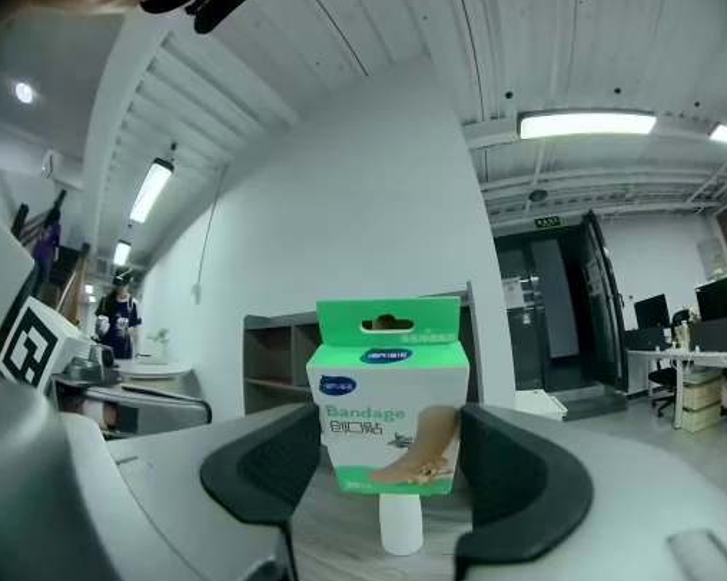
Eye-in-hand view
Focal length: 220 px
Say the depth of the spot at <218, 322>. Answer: around 123 centimetres
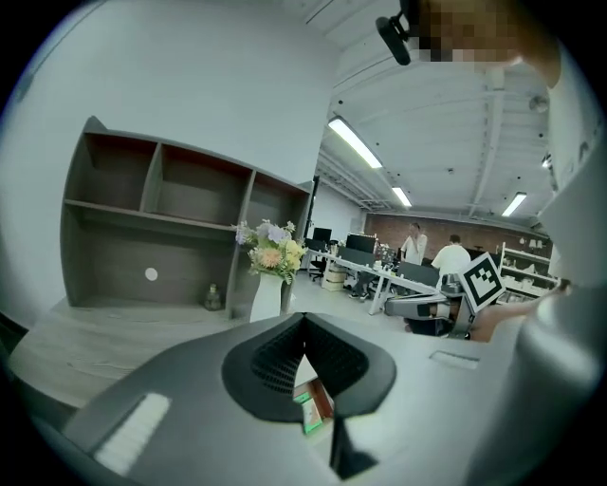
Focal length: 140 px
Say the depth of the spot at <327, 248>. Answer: around 336 centimetres
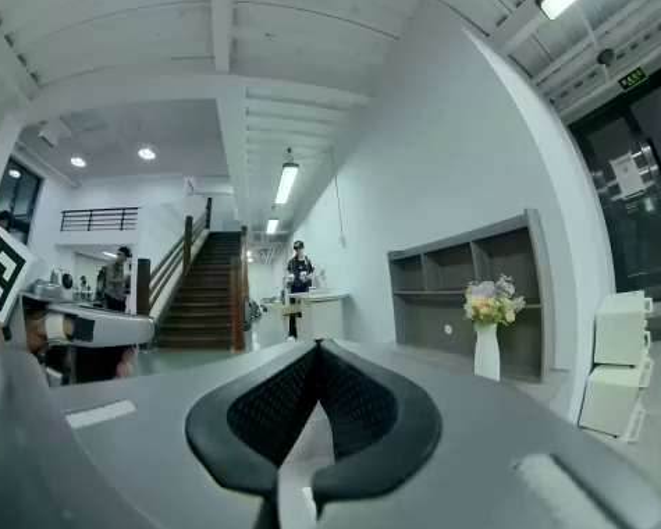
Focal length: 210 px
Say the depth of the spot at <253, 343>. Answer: around 301 centimetres
